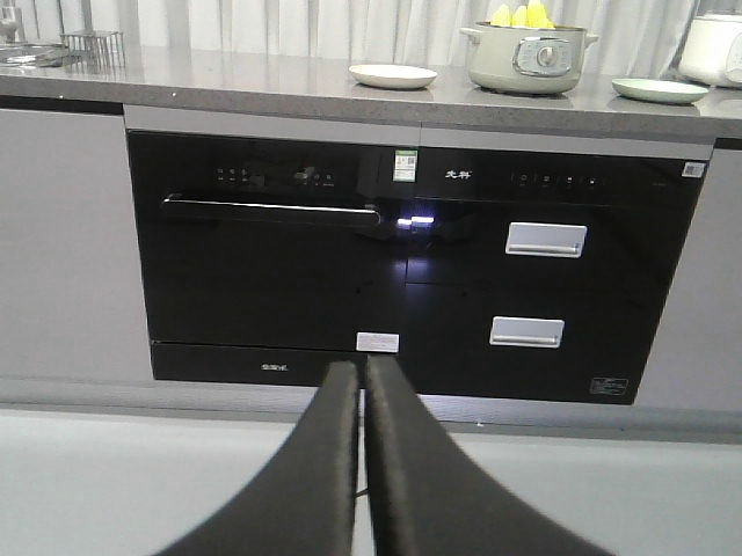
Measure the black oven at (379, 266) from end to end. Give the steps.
Physical size ≈ 115.1 cm
Edge pixels: (142, 254), (669, 282)
Size in the image = √((669 - 142)² + (282 - 254)²) = 528 px
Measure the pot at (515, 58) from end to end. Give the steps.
Physical size ≈ 22.4 cm
Edge pixels: (472, 56), (582, 62)
Size in the image = √((582 - 472)² + (62 - 56)²) = 110 px
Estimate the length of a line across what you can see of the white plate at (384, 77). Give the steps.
Physical size ≈ 17.2 cm
Edge pixels: (354, 77), (435, 77)
Size in the image = 435 - 354 = 81 px
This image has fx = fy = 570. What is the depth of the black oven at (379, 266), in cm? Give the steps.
Depth = focal length × physical size / size in the image = 570 × 115.1 / 528 = 124.3 cm
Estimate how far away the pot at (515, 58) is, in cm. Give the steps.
Depth = focal length × physical size / size in the image = 570 × 22.4 / 110 = 116.1 cm
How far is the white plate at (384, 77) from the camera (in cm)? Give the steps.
Depth = focal length × physical size / size in the image = 570 × 17.2 / 81 = 121.0 cm
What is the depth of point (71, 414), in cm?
142.6
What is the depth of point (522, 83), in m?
1.187
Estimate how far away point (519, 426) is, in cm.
146.0
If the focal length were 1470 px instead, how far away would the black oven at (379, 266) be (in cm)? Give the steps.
Depth = focal length × physical size / size in the image = 1470 × 115.1 / 528 = 320.4 cm
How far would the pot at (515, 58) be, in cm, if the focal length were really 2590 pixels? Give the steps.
Depth = focal length × physical size / size in the image = 2590 × 22.4 / 110 = 527.4 cm
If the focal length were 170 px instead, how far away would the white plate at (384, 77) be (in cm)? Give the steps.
Depth = focal length × physical size / size in the image = 170 × 17.2 / 81 = 36.1 cm
